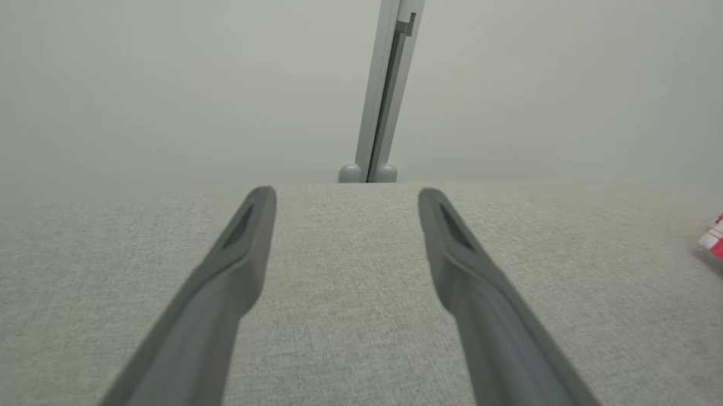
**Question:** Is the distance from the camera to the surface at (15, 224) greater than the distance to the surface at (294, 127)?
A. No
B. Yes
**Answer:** A

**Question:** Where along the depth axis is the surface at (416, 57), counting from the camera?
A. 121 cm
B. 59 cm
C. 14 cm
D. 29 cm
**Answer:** B

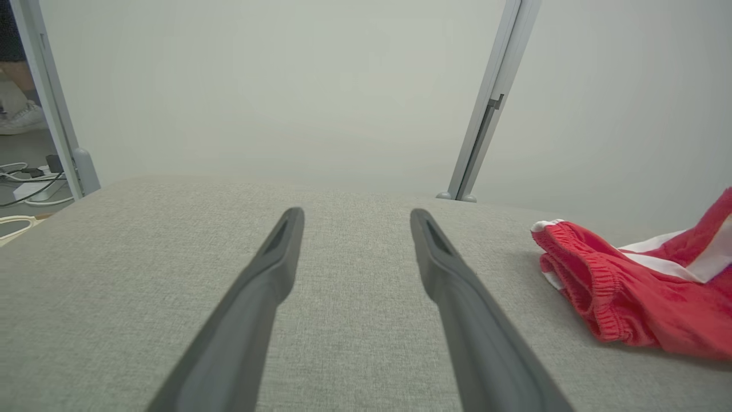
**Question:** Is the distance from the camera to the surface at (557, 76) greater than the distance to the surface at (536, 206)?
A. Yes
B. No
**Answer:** B

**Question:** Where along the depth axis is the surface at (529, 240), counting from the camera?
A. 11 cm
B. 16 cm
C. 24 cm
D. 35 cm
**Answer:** D

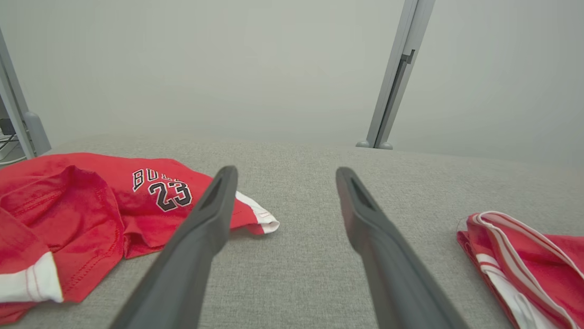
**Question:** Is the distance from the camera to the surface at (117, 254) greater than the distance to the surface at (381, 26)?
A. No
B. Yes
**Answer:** A

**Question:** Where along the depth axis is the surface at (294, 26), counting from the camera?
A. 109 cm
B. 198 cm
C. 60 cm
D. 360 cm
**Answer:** C

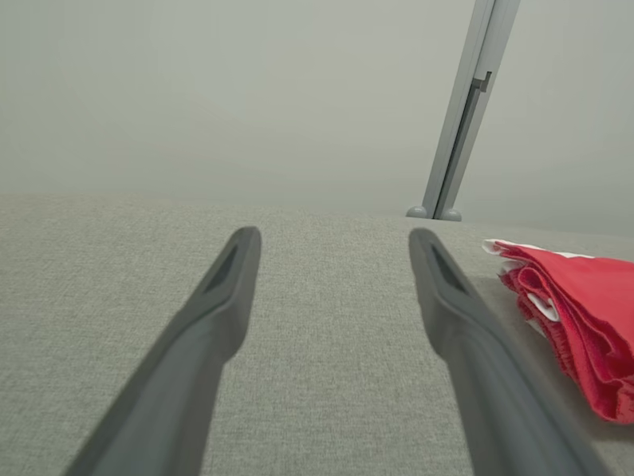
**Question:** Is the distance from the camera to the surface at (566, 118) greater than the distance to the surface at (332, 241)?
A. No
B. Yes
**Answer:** B

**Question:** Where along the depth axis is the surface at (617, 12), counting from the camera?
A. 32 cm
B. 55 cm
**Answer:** B

